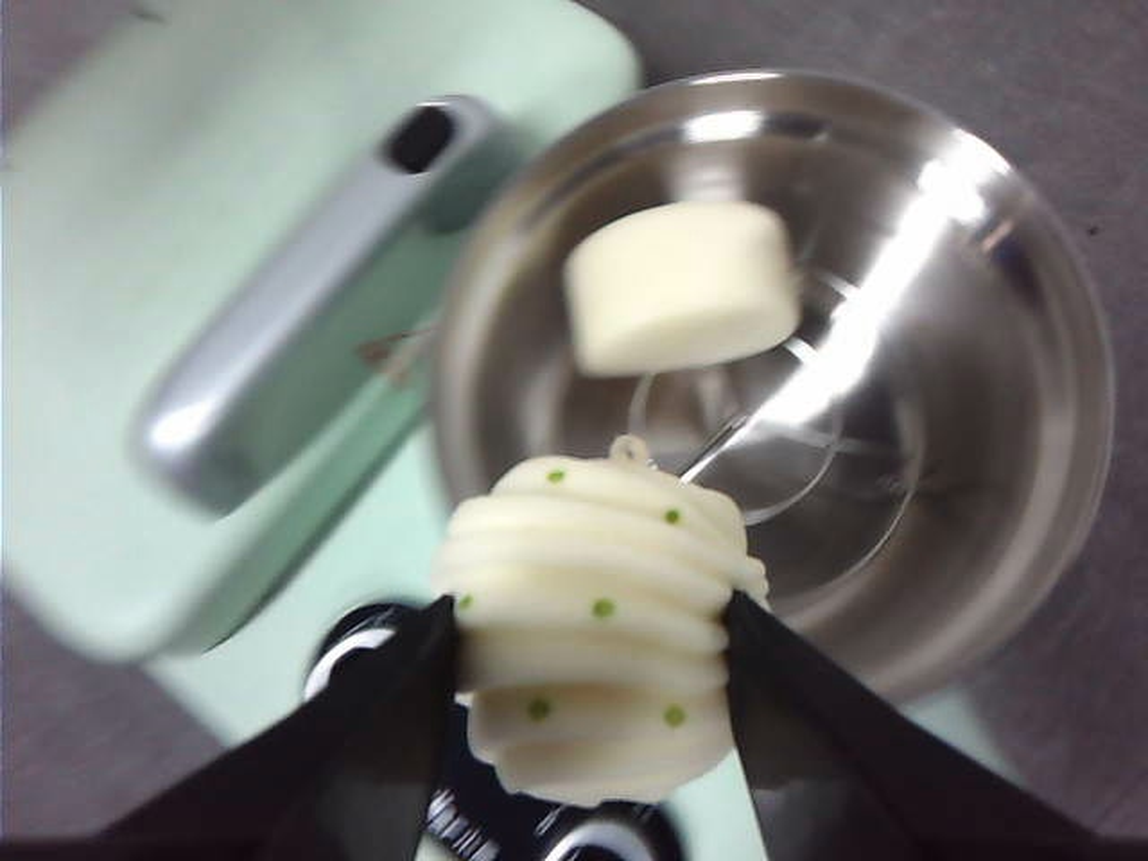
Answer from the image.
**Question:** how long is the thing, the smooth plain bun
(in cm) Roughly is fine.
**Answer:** I make the smooth plain bun about 6 cm.

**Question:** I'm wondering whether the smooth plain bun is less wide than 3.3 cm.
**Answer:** no

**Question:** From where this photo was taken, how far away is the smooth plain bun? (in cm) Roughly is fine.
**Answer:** 21 cm or so.

